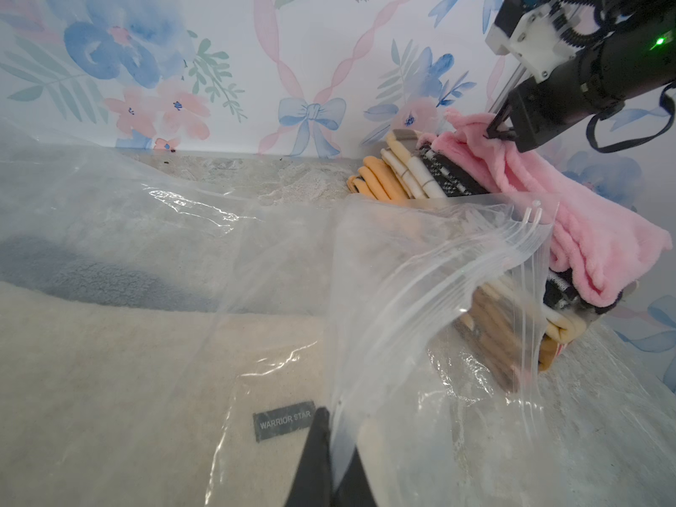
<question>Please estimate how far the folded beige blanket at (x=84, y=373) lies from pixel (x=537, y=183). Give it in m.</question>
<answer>0.519</answer>
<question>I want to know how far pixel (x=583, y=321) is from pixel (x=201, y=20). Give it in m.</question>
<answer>0.634</answer>
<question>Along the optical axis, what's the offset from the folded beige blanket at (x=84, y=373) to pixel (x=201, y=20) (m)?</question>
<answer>0.197</answer>
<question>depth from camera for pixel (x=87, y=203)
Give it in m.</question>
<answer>0.353</answer>
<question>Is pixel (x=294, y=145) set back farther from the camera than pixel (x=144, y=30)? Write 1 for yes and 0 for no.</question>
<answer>1</answer>
